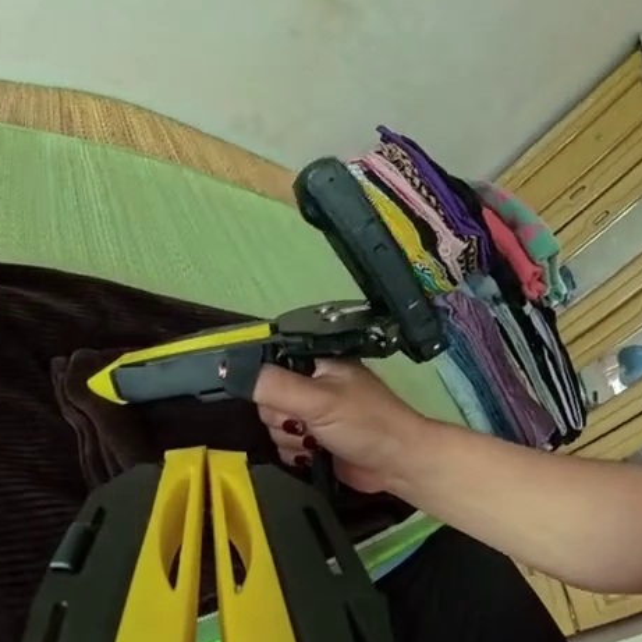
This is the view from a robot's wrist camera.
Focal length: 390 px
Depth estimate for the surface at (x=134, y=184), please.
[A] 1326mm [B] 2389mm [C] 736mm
C
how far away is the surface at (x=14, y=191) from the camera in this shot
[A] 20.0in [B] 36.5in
A
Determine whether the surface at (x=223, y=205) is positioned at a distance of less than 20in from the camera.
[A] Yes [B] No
B
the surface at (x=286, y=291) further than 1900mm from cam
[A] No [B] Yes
A
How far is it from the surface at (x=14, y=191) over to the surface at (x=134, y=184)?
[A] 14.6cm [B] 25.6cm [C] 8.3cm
B
